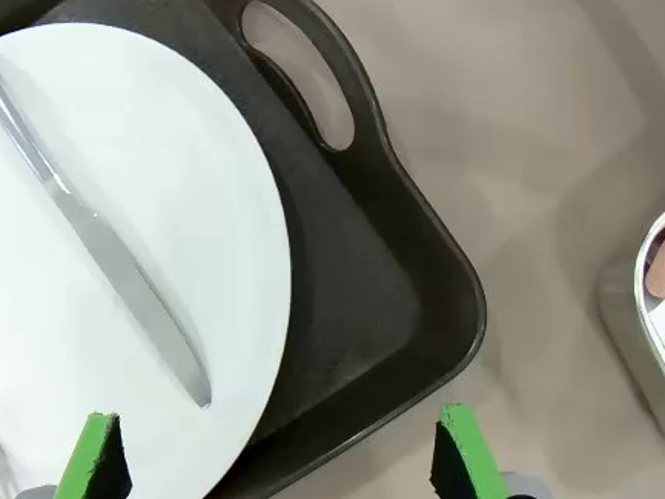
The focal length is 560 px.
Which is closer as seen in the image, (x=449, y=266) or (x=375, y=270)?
(x=449, y=266)

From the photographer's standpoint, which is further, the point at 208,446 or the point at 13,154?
the point at 13,154

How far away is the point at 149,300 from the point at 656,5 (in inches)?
12.27

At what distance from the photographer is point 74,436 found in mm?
221

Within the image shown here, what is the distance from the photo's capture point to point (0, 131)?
0.774 feet

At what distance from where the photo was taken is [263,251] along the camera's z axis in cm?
22.1

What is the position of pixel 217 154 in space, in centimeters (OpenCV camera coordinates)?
(-4.8, -4.0, 22.7)

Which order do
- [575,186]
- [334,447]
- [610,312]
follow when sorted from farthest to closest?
[575,186] > [610,312] > [334,447]

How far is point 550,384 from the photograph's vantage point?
23.3 centimetres

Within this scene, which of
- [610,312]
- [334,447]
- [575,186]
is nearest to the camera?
[334,447]

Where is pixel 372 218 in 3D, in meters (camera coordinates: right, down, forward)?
(0.017, -0.013, 0.241)

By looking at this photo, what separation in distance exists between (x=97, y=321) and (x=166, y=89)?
10.8 centimetres

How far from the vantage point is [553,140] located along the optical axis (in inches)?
9.81

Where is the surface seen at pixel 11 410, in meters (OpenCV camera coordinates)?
(-0.149, 0.076, 0.223)

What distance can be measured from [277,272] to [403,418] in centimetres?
8.4

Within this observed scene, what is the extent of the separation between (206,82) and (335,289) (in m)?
0.106

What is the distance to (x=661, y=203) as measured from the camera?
0.244m

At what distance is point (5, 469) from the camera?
21.8cm

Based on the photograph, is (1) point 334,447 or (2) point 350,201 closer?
(1) point 334,447

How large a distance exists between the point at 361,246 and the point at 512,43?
0.420ft

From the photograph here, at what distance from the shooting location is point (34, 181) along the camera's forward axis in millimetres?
237

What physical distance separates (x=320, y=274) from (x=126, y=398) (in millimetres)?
101

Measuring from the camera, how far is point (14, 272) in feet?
0.768
